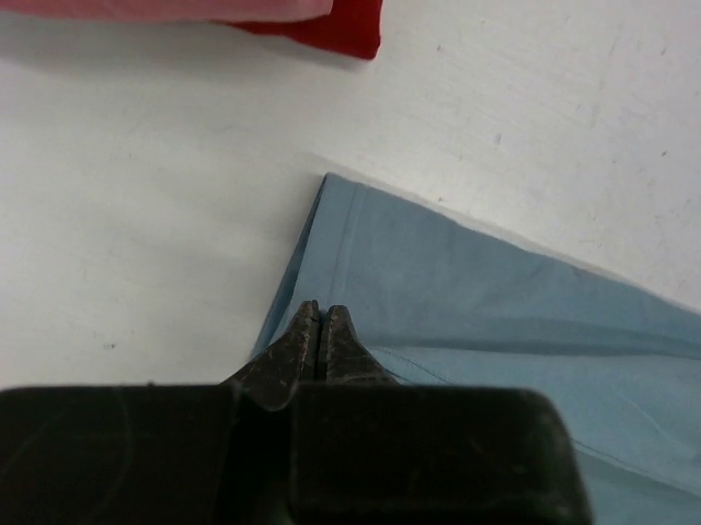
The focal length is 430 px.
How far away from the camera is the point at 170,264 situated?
0.255 m

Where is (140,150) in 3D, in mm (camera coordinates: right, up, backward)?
(-117, 67, -247)

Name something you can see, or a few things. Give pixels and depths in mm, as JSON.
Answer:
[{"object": "shirt", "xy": [494, 317], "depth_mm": 269}]

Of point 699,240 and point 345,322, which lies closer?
point 345,322

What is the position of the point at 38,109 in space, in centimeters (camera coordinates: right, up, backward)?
(-17.2, 8.9, -24.0)

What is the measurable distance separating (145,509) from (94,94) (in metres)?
0.273

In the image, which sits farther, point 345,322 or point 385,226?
point 385,226

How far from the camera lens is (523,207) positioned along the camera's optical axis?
0.270m

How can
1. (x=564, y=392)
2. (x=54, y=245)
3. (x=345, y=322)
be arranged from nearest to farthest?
(x=345, y=322)
(x=54, y=245)
(x=564, y=392)

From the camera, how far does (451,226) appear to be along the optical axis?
0.265m

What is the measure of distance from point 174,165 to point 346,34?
12.1 centimetres

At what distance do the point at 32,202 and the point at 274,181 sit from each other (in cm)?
13.9

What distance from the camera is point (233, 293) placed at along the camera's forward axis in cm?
26.0

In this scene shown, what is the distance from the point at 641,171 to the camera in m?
0.275

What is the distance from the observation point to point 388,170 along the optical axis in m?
0.261

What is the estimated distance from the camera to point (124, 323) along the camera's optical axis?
256 millimetres

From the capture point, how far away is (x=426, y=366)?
0.264 m

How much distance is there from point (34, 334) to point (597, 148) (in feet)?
1.195
